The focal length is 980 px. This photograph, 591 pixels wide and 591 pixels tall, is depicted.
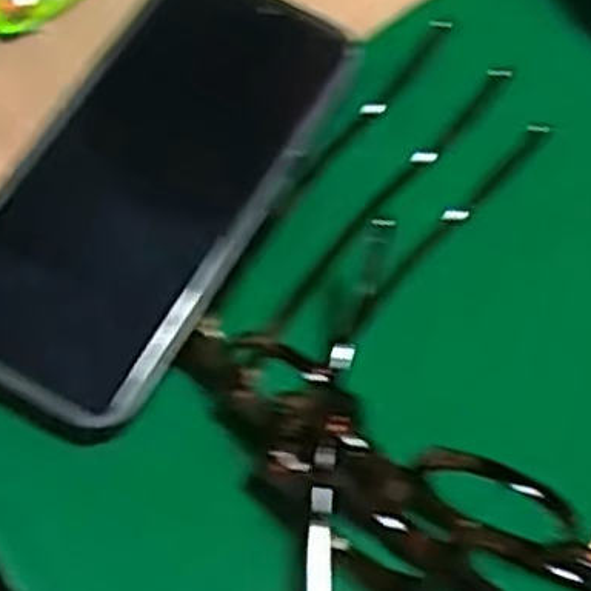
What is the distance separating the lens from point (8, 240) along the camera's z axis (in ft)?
1.026

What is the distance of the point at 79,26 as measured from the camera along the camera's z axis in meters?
0.369

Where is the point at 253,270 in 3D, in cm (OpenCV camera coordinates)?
(-1.4, -0.8, 31.7)

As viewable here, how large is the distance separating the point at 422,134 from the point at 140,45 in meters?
0.103

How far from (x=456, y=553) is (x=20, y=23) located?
0.814 ft

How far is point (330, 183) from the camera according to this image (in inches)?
13.09

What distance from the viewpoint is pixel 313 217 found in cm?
32.8

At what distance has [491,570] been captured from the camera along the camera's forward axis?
26.9cm

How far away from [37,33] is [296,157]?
0.117m

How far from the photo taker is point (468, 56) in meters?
0.346

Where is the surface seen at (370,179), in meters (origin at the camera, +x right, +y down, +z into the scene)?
(0.025, -0.039, 0.333)

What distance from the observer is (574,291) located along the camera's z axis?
0.345 meters

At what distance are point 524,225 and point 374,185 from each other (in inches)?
2.14

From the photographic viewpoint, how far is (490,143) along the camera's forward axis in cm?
33.5

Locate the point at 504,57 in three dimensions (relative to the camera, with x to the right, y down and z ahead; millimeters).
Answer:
(72, -83, 345)

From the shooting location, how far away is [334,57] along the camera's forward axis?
0.347 meters

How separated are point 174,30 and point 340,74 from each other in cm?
6.1
